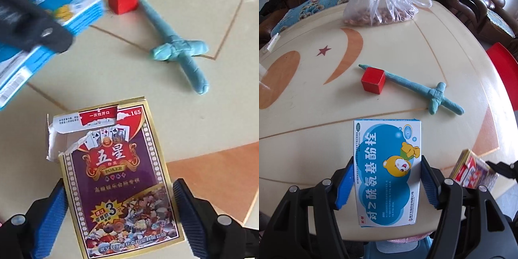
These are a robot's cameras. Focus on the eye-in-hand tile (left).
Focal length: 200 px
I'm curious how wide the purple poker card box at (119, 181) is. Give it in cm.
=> 5.7 cm.
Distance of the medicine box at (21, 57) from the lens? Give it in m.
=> 0.110 m.
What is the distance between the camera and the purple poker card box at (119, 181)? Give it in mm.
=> 103 mm.
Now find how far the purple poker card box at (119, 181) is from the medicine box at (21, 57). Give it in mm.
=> 99 mm.
